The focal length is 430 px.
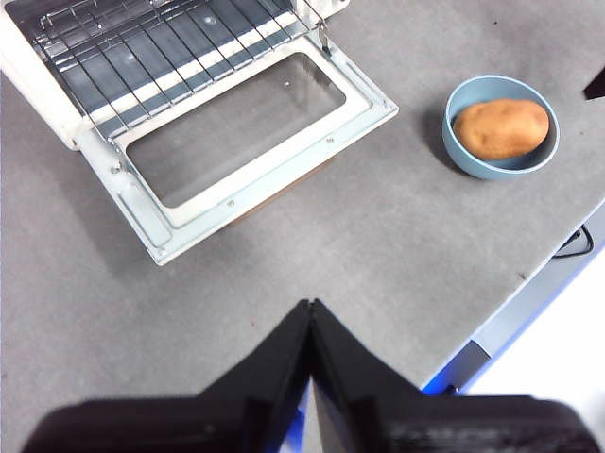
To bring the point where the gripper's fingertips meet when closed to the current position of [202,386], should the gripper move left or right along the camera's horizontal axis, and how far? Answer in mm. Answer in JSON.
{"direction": "left", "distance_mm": 97}

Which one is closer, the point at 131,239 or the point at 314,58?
the point at 131,239

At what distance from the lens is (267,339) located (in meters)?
0.10

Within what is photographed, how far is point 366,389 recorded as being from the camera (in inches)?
3.16

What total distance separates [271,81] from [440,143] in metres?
0.21

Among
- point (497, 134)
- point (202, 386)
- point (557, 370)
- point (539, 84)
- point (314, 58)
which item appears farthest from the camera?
point (539, 84)

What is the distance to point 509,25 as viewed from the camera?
1.883 ft

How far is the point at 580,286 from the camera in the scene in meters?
0.45

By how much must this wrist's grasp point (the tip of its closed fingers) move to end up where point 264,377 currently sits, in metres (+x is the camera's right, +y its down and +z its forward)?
(-0.010, 0.000, -0.038)

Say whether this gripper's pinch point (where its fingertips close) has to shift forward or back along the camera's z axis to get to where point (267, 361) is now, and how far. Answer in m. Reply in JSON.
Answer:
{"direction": "back", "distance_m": 0.032}

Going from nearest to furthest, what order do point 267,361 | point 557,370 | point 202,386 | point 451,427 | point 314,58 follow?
1. point 451,427
2. point 267,361
3. point 202,386
4. point 557,370
5. point 314,58

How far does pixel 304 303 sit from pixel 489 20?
0.59 m

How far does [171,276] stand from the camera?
1.388 ft

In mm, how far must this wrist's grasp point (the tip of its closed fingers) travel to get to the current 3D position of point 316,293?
306

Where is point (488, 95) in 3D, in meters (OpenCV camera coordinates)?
(0.204, -0.150, 0.492)

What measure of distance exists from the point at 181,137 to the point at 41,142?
147mm

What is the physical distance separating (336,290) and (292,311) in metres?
0.31

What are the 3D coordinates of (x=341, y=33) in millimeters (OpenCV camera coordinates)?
(41, -248, 551)

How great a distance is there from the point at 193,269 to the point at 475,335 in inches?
11.40

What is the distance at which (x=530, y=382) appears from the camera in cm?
41.4

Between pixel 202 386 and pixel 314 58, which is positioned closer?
pixel 202 386

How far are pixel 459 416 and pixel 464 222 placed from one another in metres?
0.44

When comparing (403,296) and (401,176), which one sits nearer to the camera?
(403,296)

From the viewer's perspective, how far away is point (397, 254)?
0.45 m

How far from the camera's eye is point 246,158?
47.6 cm

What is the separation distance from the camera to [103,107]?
41.6 centimetres

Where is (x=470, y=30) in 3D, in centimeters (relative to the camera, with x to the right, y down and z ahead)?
(21.1, -25.9, 56.7)
